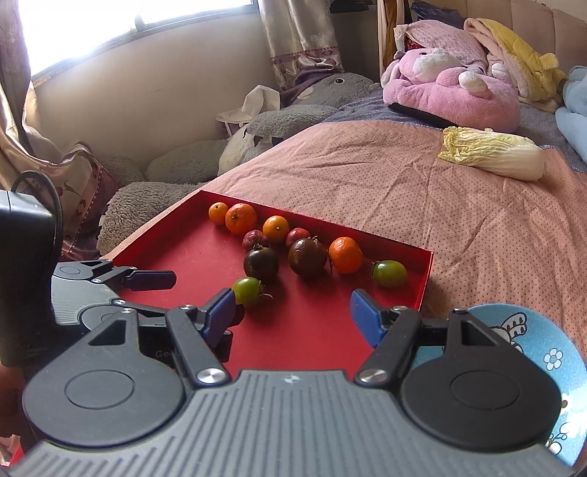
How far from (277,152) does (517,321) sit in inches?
19.14

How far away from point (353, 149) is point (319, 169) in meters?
0.094

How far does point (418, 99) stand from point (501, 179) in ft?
0.933

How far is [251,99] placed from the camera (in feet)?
3.821

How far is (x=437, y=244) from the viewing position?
0.976ft

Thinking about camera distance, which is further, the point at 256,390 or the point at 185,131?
the point at 185,131

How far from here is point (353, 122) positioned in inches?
23.31

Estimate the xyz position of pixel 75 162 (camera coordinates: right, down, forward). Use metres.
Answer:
(-0.708, -0.220, 0.664)

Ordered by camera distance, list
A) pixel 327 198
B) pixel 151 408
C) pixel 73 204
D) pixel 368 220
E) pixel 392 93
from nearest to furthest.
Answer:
pixel 151 408 → pixel 368 220 → pixel 327 198 → pixel 392 93 → pixel 73 204

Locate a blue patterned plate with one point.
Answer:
(550, 352)

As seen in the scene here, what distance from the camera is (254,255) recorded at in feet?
0.909

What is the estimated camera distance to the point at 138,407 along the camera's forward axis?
0.040 meters

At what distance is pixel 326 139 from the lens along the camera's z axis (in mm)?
532

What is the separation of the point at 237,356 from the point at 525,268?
334mm

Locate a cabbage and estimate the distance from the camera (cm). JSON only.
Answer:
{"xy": [493, 155], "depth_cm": 36.5}

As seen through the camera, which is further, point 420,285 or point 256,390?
point 420,285

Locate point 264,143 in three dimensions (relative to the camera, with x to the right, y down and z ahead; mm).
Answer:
(-99, -305, 932)

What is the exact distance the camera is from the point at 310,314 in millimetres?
256

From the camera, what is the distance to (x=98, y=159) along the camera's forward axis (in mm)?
843
